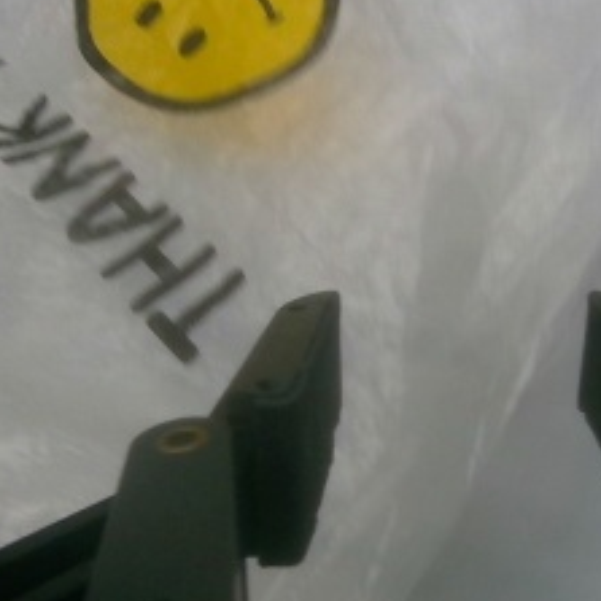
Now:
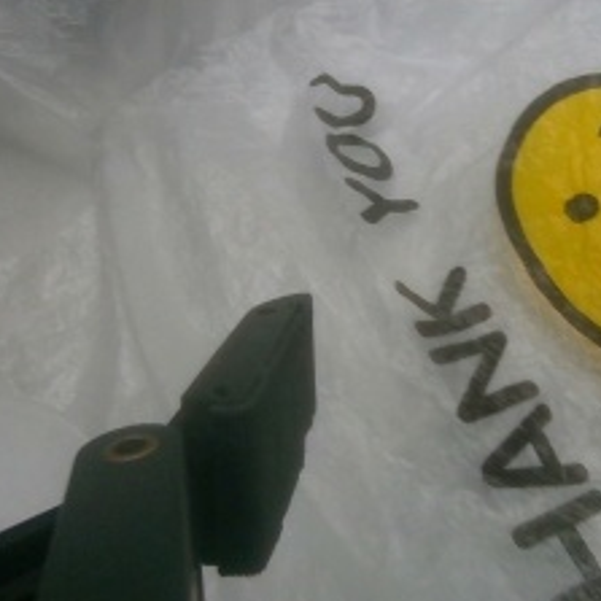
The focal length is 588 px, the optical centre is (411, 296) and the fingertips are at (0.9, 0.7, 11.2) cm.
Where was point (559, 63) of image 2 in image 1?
out of view
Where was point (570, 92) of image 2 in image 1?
out of view
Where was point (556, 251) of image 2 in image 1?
[128, 55]
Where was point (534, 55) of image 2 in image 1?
out of view
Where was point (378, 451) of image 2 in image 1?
out of view
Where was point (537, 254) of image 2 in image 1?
[112, 63]
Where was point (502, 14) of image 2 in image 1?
out of view
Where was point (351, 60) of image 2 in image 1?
out of view
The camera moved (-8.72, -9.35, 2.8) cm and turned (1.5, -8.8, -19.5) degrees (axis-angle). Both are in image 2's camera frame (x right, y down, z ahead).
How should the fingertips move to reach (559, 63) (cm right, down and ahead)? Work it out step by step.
Match in image 1: out of view, so can't triangulate
Estimated depth ≈ 24.5 cm
Right of the camera = (x - centre x) × depth / focal length = (559 - 411) × 24.5 / 588 = 6.2 cm
Down from the camera = (y - centre y) × depth / focal length = (63 - 296) × 24.5 / 588 = -9.7 cm
Offset = (right, down, depth) - fingertips = (6.2, -9.7, 24.5) - (0.9, 0.7, 11.2) = (5.3, -10.4, 13.3) cm
Is that point where the fingertips would close? no
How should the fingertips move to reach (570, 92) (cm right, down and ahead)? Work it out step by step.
Match in image 1: out of view, so can't triangulate
Estimated depth ≈ 23.5 cm
Right of the camera = (x - centre x) × depth / focal length = (570 - 411) × 23.5 / 588 = 6.4 cm
Down from the camera = (y - centre y) × depth / focal length = (92 - 296) × 23.5 / 588 = -8.2 cm
Offset = (right, down, depth) - fingertips = (6.4, -8.2, 23.5) - (0.9, 0.7, 11.2) = (5.5, -8.9, 12.3) cm
Is that point where the fingertips would close? no
